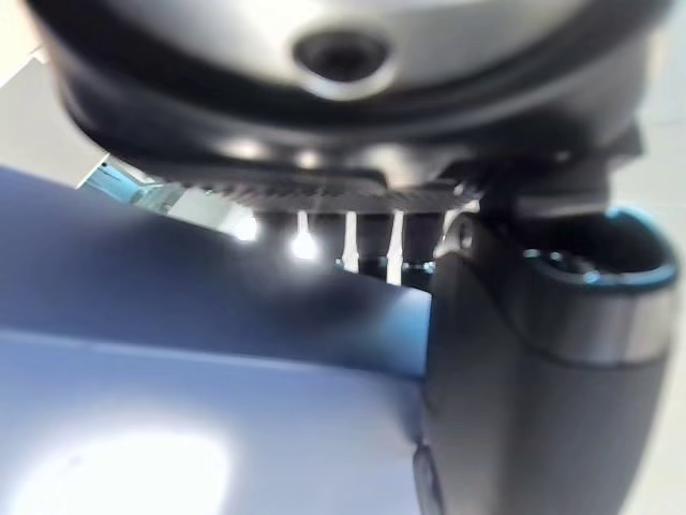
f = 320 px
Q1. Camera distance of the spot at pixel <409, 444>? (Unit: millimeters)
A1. 83

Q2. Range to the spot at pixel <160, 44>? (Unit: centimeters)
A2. 4.2

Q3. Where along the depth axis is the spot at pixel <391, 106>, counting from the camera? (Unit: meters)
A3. 0.049

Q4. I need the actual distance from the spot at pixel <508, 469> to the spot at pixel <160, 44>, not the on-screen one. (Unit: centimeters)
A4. 8.5

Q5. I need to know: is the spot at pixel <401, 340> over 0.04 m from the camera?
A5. Yep.

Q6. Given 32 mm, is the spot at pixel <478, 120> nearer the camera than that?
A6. Nope.

